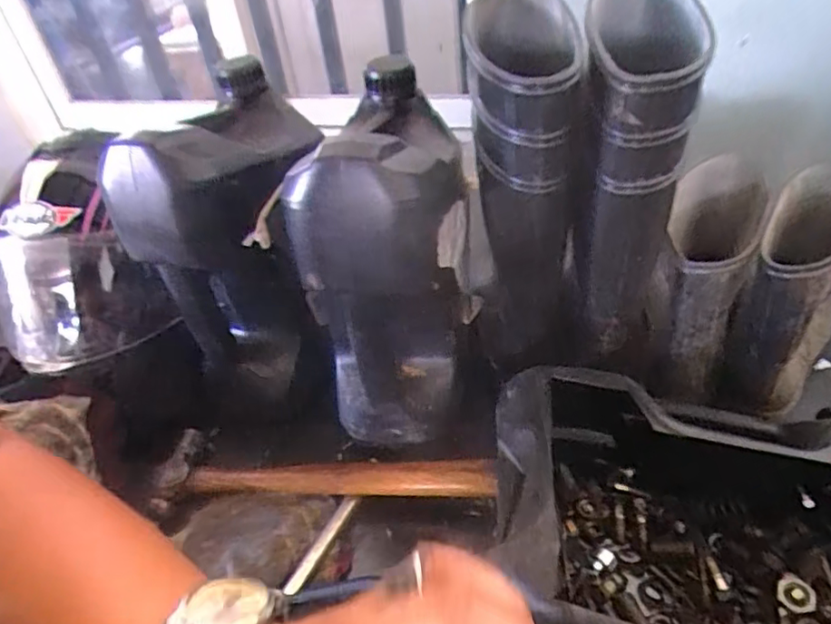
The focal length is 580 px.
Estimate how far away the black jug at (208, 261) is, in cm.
60.2
